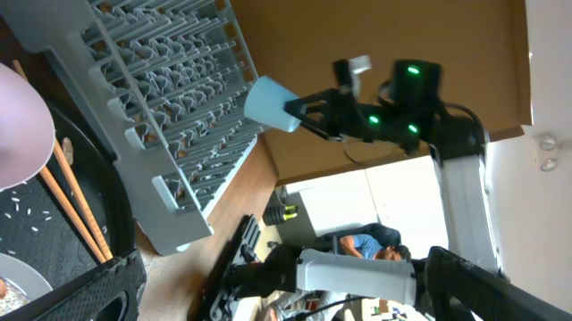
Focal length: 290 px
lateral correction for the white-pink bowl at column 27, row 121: Left
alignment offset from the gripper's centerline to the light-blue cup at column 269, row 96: 1.1 inches left; 1.6 inches down
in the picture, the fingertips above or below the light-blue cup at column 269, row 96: Below
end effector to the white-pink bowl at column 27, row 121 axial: 7.8 inches
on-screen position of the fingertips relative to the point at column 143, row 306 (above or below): Above
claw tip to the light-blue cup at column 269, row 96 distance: 15.5 inches
